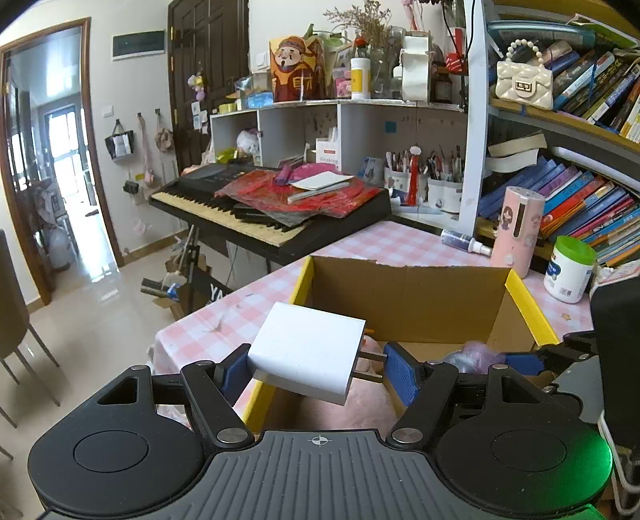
Of the white square plug-in charger located at (308, 352) and the pink-and-white checked tablecloth located at (384, 244), the camera is farther from the pink-and-white checked tablecloth.
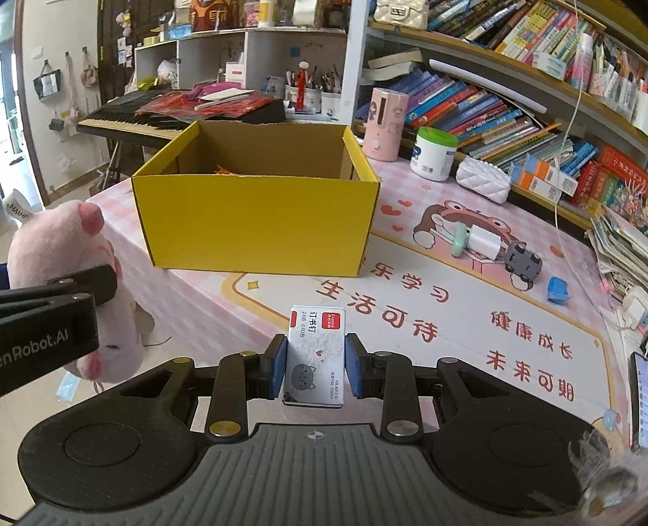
Of the yellow box located at (259, 221) and the small staple box located at (315, 356), the camera is farther from the yellow box.
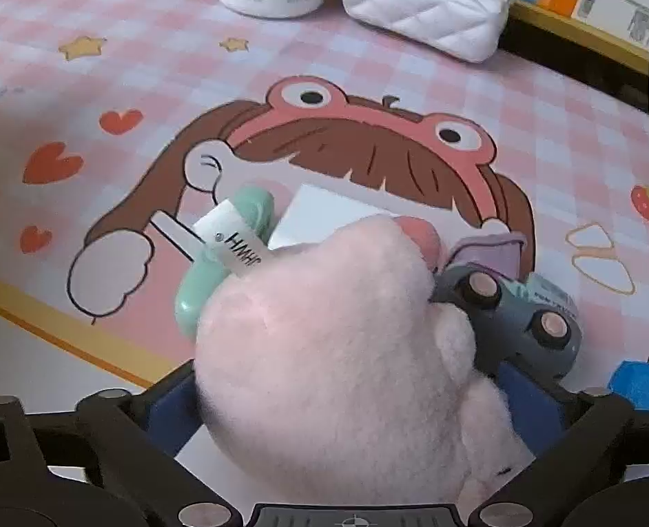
Of the pink plush pig located at (349, 359) and the grey toy car located at (514, 324), the camera is farther from the grey toy car.
